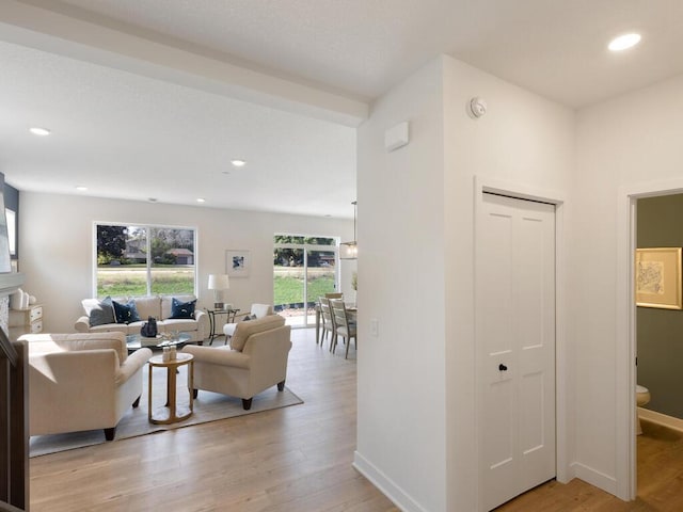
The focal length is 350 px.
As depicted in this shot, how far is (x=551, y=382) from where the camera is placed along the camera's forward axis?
8.27 ft

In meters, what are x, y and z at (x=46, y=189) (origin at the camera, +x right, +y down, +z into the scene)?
(-4.99, -1.13, 5.95)

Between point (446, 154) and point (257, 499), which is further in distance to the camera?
point (257, 499)

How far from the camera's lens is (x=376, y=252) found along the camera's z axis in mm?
2516

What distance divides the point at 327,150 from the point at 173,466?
10.5 feet

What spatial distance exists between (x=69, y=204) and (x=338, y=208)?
505 cm

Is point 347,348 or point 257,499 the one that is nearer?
point 257,499

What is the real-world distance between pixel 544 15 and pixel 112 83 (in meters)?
2.68

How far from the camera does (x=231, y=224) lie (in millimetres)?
7938

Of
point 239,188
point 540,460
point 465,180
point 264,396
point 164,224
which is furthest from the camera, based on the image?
point 164,224

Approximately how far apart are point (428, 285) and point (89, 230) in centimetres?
697

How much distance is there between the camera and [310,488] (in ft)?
7.98

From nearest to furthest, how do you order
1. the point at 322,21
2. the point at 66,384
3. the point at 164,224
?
the point at 322,21
the point at 66,384
the point at 164,224

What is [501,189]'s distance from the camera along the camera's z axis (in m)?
2.17

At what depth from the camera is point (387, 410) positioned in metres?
2.36

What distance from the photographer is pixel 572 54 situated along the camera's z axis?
1.95 m

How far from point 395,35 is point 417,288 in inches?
54.4

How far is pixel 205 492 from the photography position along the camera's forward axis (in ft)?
7.82

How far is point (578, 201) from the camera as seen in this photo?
2.59 metres

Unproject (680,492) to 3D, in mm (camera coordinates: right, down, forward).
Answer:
(2266, 1581, 2354)

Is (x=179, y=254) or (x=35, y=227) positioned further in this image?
(x=179, y=254)

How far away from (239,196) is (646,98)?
5674 millimetres

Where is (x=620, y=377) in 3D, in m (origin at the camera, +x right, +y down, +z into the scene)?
(1.86, 0.81, 2.34)
